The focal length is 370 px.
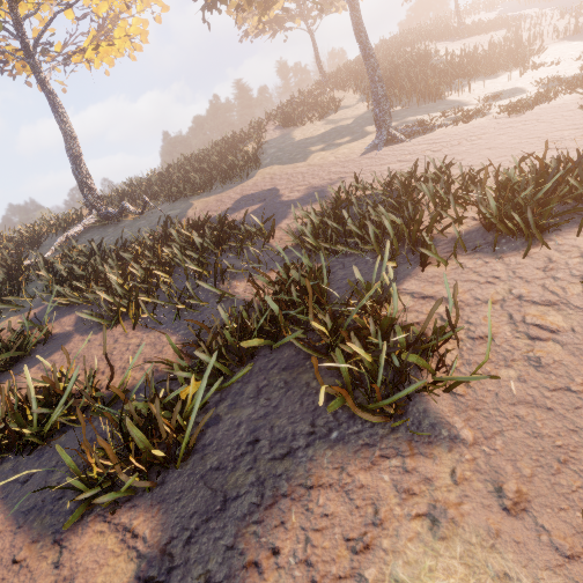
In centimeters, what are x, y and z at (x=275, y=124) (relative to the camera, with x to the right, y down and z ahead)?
(-123, -1331, 2846)

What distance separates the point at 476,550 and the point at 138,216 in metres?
18.2

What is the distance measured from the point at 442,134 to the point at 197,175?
12.3 metres

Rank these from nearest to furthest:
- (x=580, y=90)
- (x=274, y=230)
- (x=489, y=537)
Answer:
(x=489, y=537)
(x=274, y=230)
(x=580, y=90)

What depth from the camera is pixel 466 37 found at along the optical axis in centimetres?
3202

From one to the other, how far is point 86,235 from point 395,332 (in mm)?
17327

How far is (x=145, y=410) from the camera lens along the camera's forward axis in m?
5.10

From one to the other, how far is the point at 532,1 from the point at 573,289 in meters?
54.0

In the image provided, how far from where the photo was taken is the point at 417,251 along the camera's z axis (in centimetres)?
735

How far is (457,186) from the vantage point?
9.99m

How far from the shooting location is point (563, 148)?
33.1 ft

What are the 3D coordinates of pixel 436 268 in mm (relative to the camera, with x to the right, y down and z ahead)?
(2663, -435, 6738)

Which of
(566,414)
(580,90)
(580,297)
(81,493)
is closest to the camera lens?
(566,414)

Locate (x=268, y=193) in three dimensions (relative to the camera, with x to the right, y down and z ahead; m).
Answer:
(-0.96, -4.22, 15.55)

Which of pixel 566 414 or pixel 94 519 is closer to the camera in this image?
pixel 566 414

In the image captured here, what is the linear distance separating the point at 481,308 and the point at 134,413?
4990mm

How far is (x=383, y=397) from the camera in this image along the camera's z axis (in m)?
4.65

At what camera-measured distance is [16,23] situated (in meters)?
16.1

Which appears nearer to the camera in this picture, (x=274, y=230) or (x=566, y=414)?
(x=566, y=414)

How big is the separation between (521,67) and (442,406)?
84.7ft

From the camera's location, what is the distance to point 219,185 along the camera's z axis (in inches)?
727

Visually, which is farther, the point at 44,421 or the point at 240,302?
the point at 240,302

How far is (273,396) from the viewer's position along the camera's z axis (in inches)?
206
